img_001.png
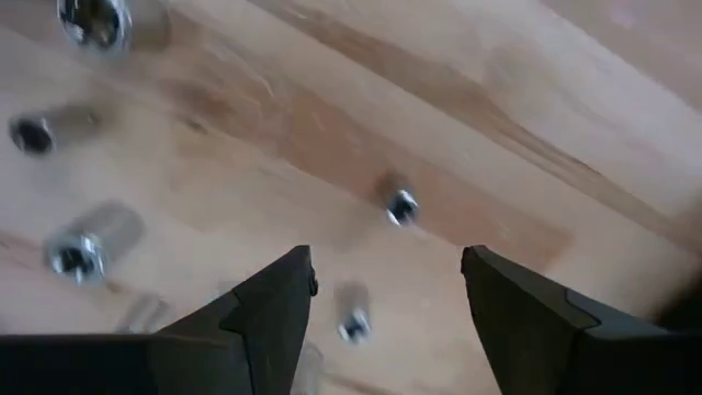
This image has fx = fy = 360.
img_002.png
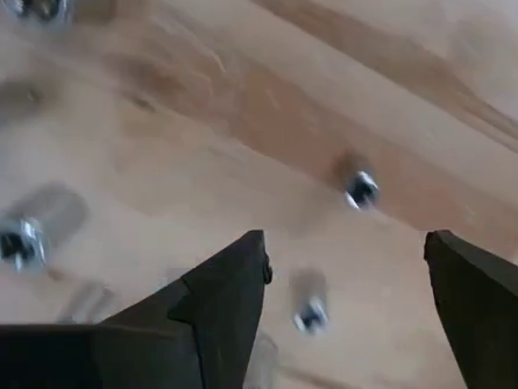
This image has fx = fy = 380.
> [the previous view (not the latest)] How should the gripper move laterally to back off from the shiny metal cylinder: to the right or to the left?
Right
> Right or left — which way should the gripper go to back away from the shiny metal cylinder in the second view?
Right
